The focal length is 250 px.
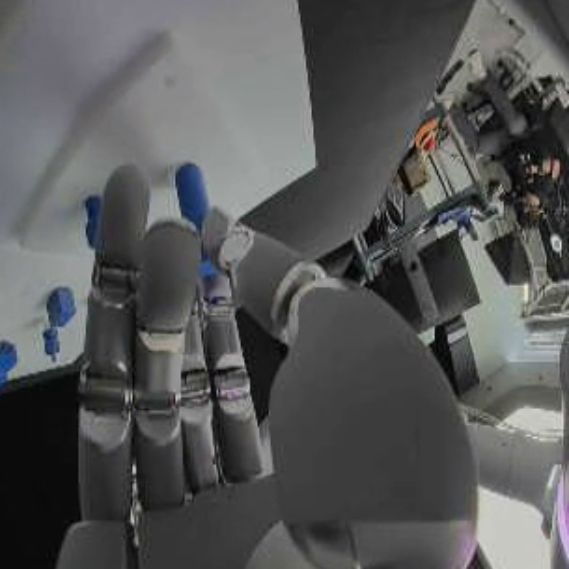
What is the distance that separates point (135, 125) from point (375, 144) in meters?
0.22

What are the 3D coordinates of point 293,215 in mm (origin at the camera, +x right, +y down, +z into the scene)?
(12, -68, 306)

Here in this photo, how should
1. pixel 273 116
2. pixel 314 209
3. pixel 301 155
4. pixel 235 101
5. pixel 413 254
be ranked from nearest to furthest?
pixel 235 101, pixel 273 116, pixel 301 155, pixel 314 209, pixel 413 254

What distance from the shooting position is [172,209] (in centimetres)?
15.5

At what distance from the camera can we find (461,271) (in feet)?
3.18

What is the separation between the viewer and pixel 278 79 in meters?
0.12

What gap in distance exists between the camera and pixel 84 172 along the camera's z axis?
0.284 feet

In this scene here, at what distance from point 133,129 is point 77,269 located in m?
0.10

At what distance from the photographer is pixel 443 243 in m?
1.02

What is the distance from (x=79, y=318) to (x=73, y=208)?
15.0 cm

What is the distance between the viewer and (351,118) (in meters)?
0.18

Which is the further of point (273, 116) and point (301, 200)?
point (301, 200)

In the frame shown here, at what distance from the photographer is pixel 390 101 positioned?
7.10 inches

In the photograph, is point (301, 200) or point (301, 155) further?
point (301, 200)

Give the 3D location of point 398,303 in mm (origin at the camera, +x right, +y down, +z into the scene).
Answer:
(560, 60, 1173)

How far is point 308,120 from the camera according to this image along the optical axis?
0.15 m

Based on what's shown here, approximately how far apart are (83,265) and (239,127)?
126mm

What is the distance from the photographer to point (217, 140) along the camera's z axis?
129 millimetres

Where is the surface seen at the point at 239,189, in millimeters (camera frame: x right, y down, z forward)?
(-33, -58, 185)

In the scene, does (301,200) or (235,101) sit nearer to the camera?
(235,101)

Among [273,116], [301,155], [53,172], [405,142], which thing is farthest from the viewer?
[405,142]

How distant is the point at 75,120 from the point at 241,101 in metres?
0.08

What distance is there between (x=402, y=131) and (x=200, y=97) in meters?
0.22
